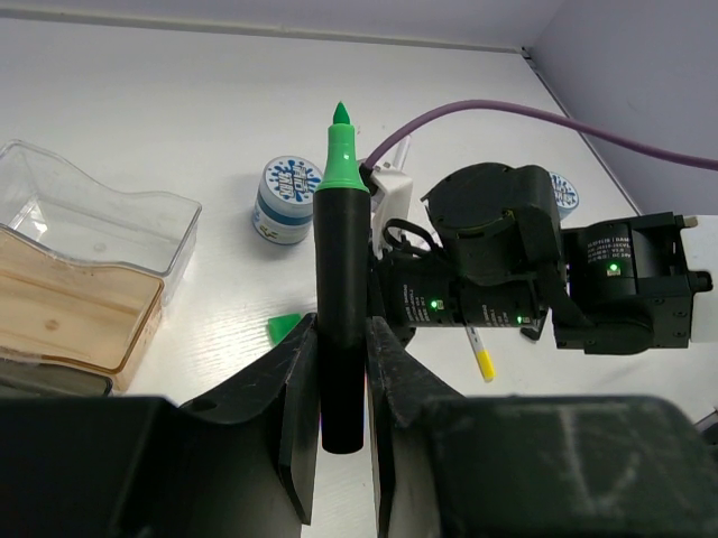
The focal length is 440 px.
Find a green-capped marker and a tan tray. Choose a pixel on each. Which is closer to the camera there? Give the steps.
Green-capped marker: at (342, 201), depth ≈ 11.8 cm
Tan tray: at (85, 316), depth ≈ 36.8 cm
Comparison: 11.8 < 36.8
Answer: green-capped marker
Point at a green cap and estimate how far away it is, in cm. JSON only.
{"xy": [342, 168], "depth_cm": 12.2}
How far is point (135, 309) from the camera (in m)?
0.38
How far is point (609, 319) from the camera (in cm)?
26.1
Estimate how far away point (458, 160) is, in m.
0.64
